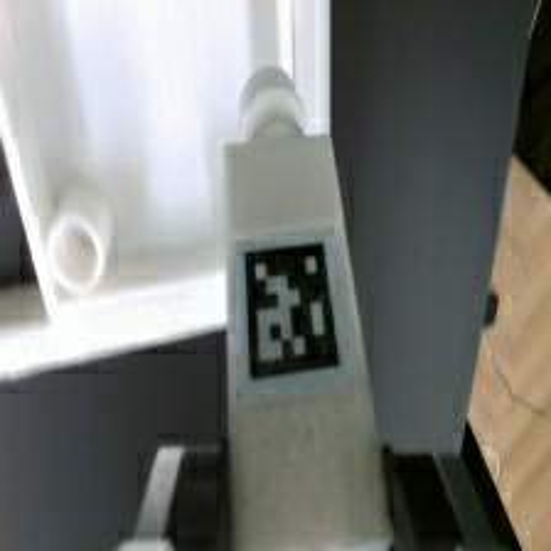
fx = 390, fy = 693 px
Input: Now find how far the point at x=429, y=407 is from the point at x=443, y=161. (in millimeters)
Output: about 145 millimeters
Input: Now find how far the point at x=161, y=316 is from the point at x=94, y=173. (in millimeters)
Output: about 66 millimeters
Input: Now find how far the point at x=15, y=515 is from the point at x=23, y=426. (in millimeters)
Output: about 64 millimeters
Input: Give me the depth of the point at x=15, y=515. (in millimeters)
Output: about 339 millimeters
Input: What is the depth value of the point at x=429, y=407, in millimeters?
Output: about 370 millimeters
